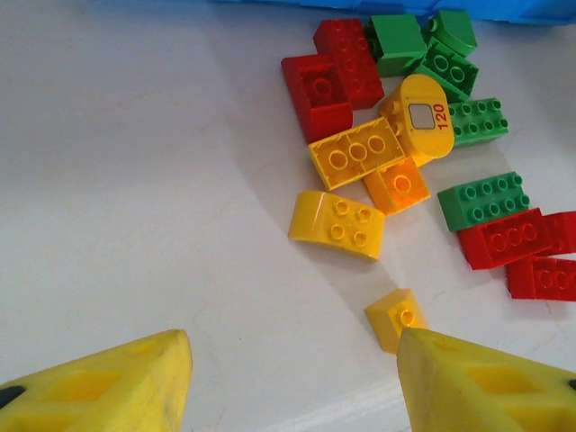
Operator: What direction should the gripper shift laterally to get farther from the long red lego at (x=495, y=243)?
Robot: left
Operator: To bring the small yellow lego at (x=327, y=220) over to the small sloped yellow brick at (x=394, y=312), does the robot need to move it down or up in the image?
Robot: down
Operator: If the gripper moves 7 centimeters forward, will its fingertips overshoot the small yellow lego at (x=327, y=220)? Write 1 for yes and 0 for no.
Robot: 0
